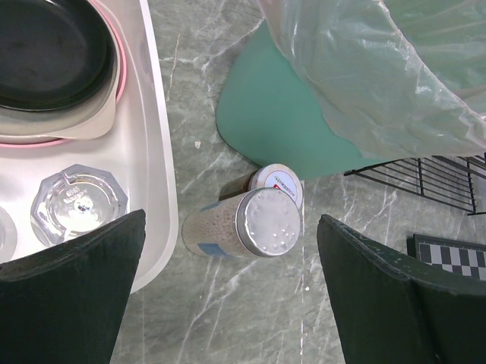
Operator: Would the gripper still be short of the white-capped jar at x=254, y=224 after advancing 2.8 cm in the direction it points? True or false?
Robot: true
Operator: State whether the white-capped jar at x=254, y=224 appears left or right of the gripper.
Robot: Easy: right.
